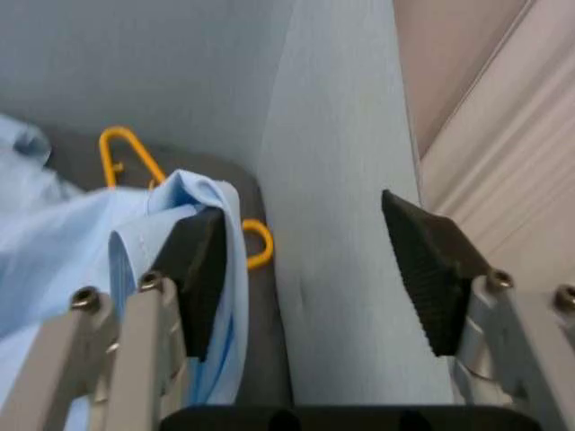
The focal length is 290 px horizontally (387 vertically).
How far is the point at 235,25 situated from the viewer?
437 mm

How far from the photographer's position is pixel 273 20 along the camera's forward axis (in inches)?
17.39

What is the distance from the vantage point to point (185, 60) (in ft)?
1.507
